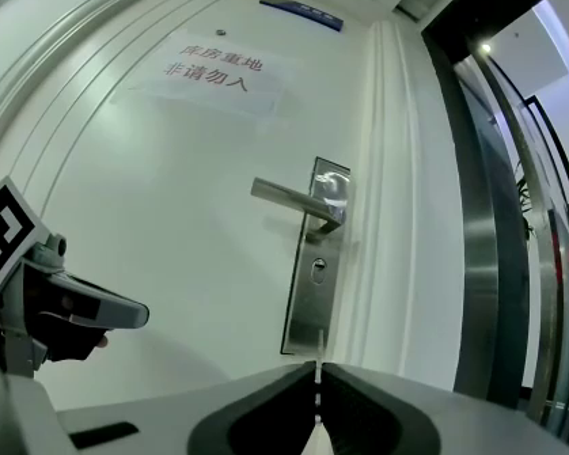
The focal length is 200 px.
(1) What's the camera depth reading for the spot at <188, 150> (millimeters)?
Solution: 327 mm
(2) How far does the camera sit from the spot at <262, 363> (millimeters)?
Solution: 253 mm
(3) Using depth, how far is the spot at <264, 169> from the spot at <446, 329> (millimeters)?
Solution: 451 mm
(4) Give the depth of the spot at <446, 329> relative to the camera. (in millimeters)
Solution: 287 mm
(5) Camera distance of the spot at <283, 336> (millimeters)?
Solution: 269 mm
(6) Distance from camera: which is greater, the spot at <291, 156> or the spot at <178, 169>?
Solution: the spot at <291, 156>
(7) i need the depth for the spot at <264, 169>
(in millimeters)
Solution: 345 mm
